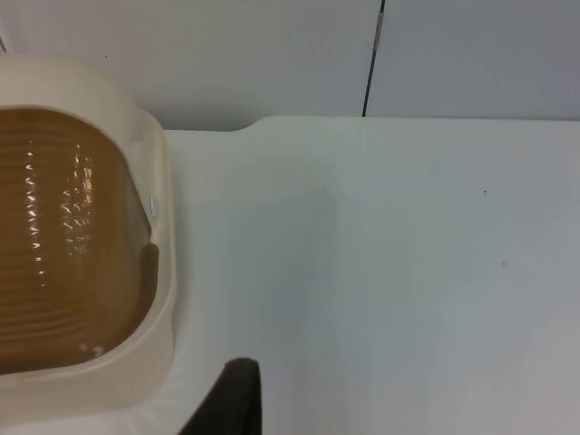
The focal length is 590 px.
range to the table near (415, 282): 59 centimetres
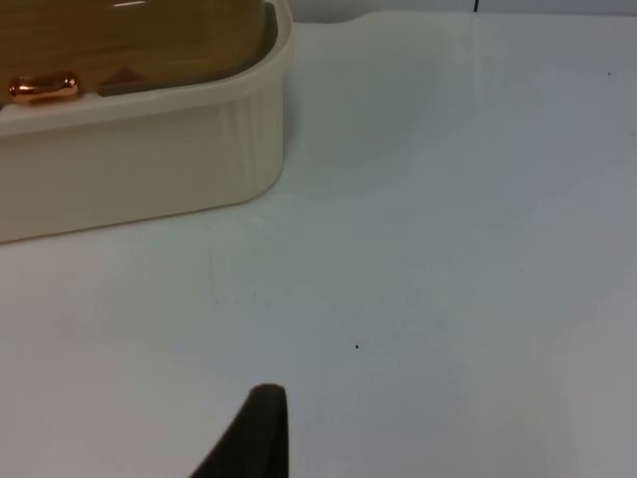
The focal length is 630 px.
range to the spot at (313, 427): 40 centimetres
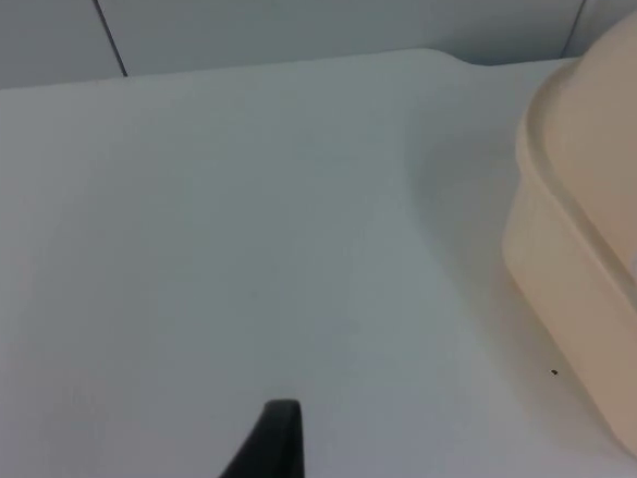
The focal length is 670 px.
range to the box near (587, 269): 37 centimetres
